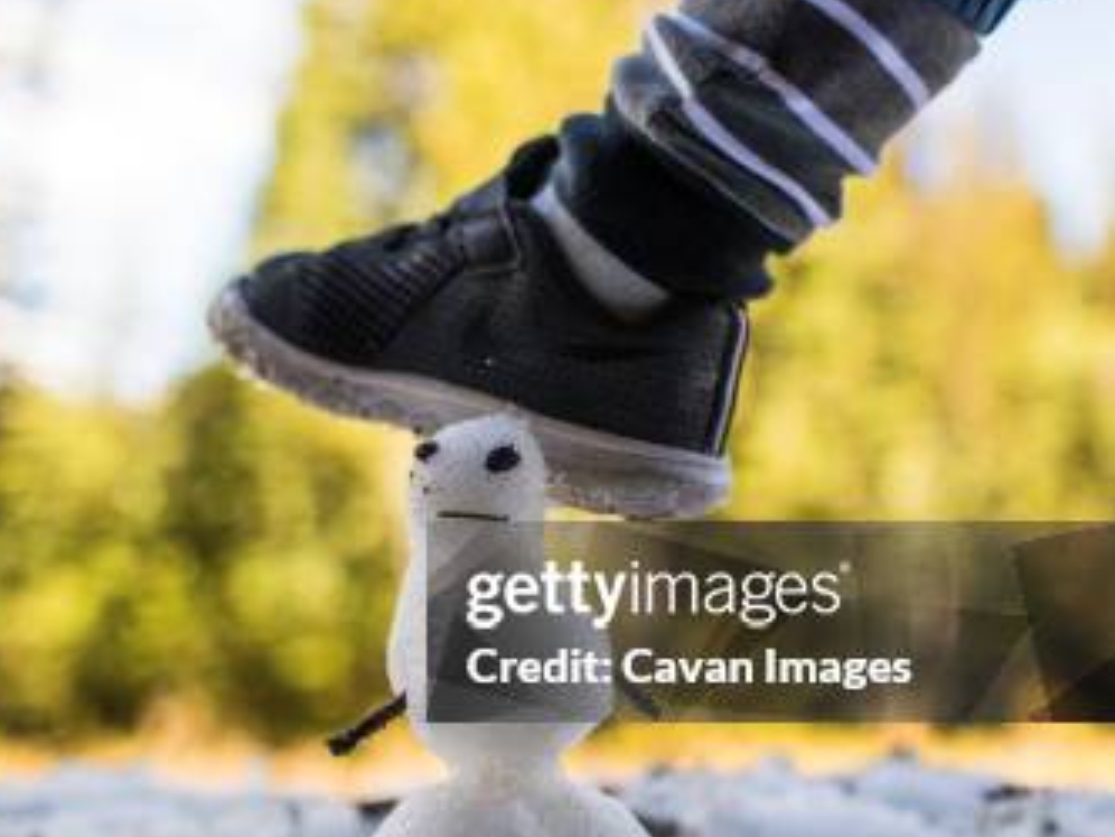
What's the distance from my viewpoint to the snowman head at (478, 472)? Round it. 25 in
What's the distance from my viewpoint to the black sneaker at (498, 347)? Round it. 32 in
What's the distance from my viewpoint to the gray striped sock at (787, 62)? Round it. 28 in
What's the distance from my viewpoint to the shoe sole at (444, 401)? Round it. 32 in
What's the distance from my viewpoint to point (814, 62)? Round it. 28 in
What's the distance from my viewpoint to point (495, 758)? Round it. 24 in
